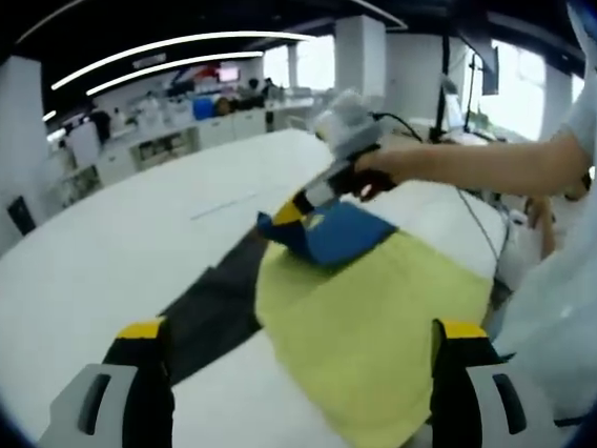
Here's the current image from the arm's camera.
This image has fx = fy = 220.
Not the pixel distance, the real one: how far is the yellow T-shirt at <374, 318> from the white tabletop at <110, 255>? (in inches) Straight line: 22.9 inches.
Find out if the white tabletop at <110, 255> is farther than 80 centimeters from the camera No
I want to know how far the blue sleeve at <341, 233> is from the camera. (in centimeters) The camera is 44.0 centimeters from the blue sleeve at <341, 233>.
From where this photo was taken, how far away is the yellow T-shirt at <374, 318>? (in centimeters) Its depth is about 28.4 centimeters.
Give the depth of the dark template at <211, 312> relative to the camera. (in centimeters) About 29.8 centimeters.
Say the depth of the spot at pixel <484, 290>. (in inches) About 11.4 inches from the camera.
